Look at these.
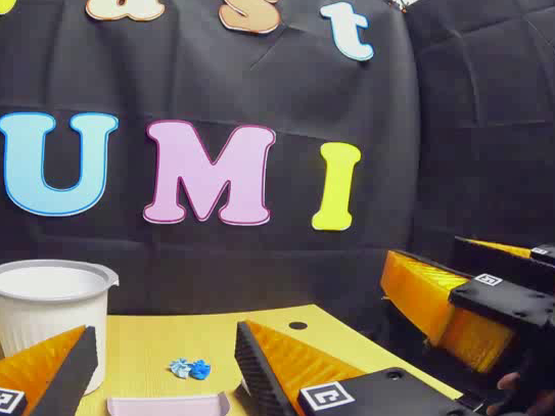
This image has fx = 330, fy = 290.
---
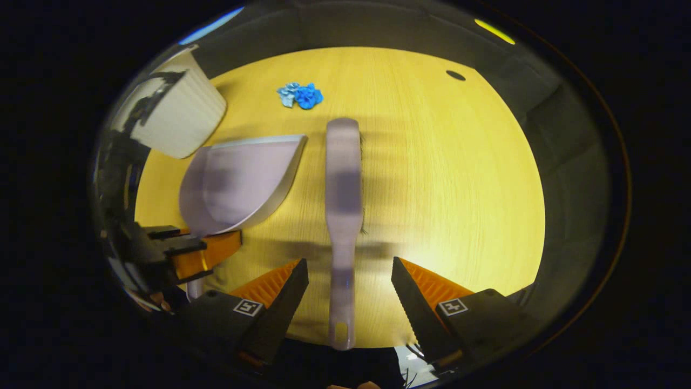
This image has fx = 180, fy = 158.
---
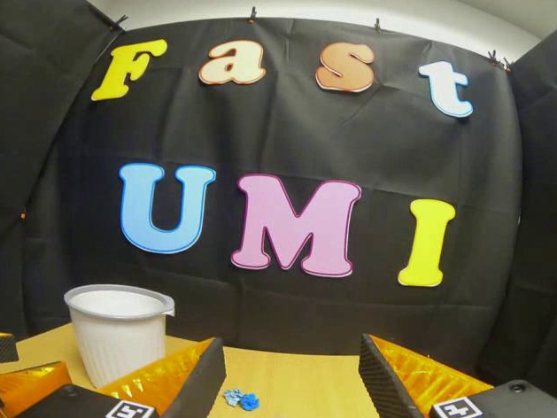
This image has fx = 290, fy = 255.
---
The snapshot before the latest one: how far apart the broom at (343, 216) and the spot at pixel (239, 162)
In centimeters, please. Straight line: 17 centimetres.
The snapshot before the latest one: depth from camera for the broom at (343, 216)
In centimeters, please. Estimated at 15 centimetres.
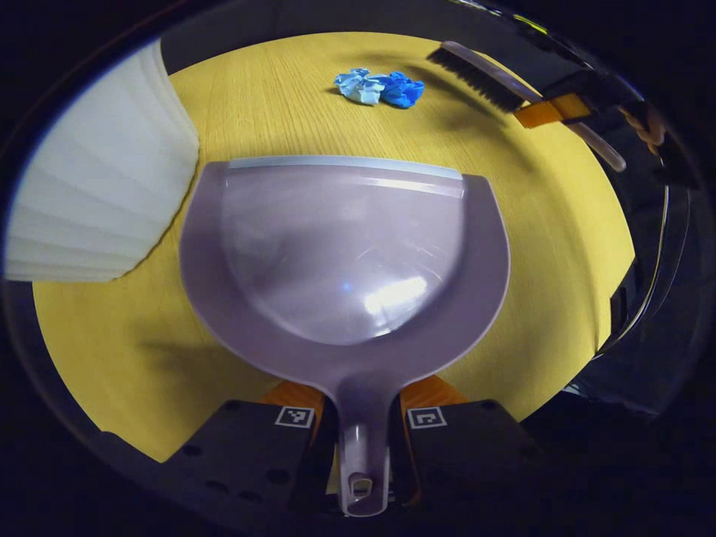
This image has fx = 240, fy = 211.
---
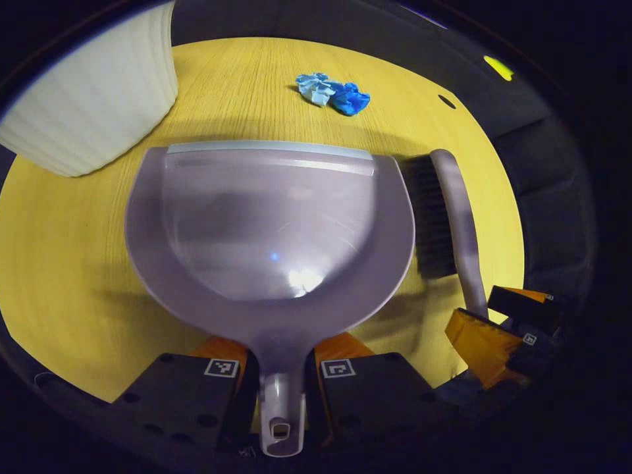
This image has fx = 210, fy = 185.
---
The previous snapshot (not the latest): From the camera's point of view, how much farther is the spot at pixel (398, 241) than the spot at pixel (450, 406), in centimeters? Estimated 9 centimetres.
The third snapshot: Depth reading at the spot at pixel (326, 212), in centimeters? It's roughly 77 centimetres from the lens.
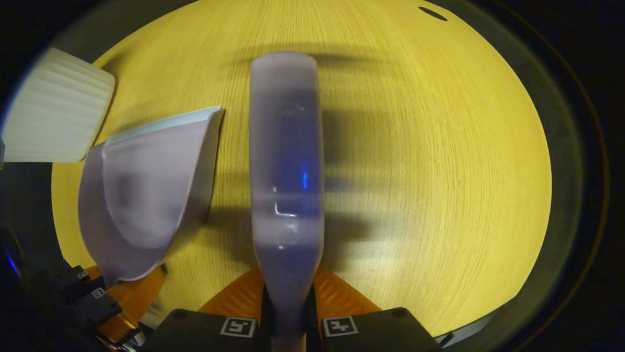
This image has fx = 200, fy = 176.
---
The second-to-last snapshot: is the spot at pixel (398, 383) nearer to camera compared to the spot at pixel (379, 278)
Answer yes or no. Yes
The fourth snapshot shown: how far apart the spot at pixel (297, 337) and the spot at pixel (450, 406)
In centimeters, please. Roughly 10 centimetres in a straight line.
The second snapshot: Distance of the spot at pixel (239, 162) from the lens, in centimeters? Depth: 20 centimetres.
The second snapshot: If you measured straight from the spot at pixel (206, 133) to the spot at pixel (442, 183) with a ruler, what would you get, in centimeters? Just about 39 centimetres.
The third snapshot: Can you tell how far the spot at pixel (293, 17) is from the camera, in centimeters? About 90 centimetres from the camera.
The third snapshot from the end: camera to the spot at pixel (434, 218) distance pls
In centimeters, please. About 17 centimetres.
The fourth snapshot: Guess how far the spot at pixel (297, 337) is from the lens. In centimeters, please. It's roughly 14 centimetres from the lens.
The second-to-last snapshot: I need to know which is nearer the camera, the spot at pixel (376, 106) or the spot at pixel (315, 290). The spot at pixel (315, 290).
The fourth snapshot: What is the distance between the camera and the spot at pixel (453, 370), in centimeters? Around 18 centimetres.
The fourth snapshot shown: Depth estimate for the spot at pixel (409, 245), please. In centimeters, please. Roughly 17 centimetres.
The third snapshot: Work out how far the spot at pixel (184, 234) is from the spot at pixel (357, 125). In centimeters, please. 63 centimetres
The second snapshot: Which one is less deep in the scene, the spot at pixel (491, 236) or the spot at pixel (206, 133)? The spot at pixel (491, 236).
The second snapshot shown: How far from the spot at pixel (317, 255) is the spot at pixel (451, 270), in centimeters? Close to 17 centimetres.
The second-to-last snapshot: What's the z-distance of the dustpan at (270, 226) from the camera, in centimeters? Maybe 16 centimetres.
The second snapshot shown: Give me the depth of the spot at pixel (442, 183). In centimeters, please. Its depth is about 20 centimetres.
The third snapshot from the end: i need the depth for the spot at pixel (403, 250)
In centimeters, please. 17 centimetres, roughly.
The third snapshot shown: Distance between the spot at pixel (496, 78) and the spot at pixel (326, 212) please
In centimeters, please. That's roughly 102 centimetres.
